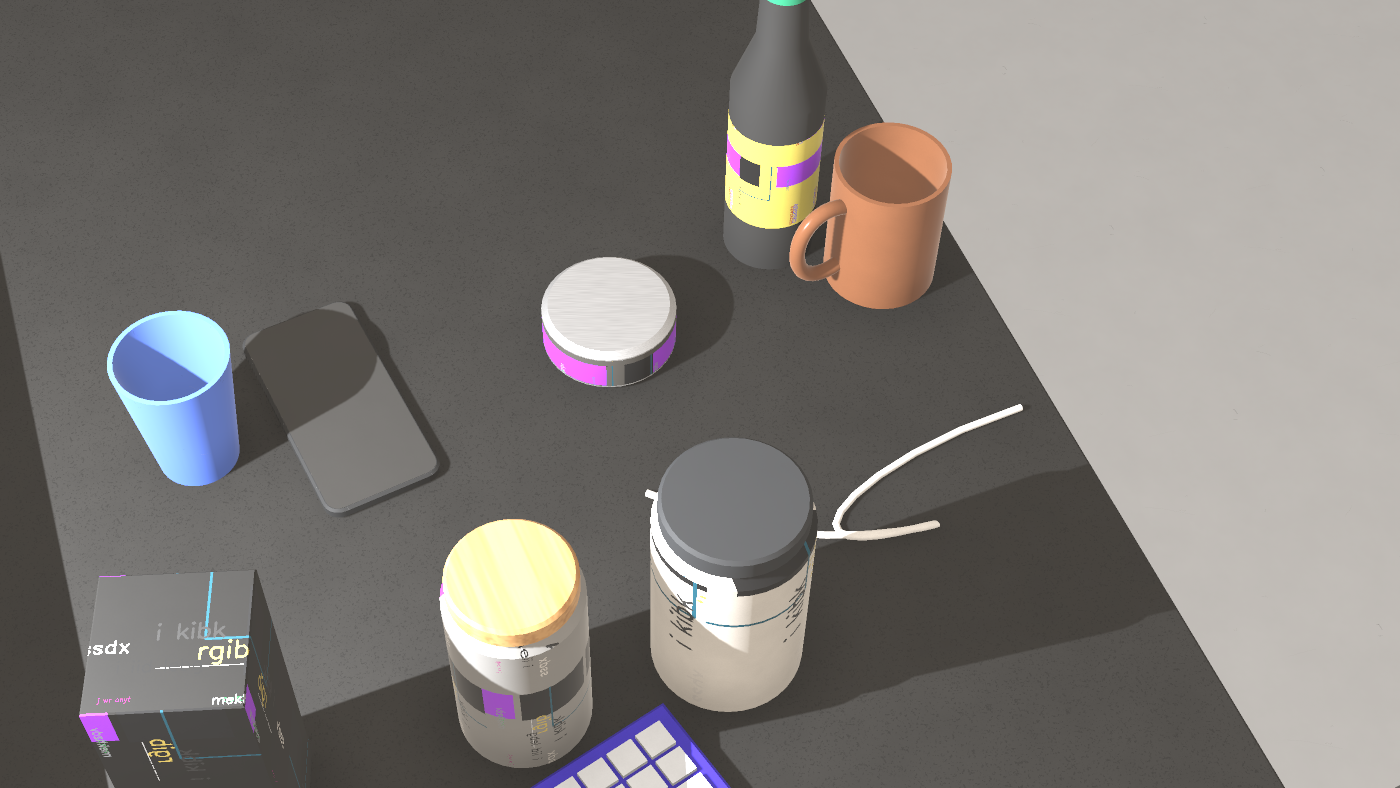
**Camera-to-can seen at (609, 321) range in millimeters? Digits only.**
1194

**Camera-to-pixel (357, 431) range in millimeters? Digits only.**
1172

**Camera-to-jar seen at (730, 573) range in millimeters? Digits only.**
956

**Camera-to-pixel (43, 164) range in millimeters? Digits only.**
1314

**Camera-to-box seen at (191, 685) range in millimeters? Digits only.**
862

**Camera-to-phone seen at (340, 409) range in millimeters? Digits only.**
1182

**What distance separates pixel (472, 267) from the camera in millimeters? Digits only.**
1265

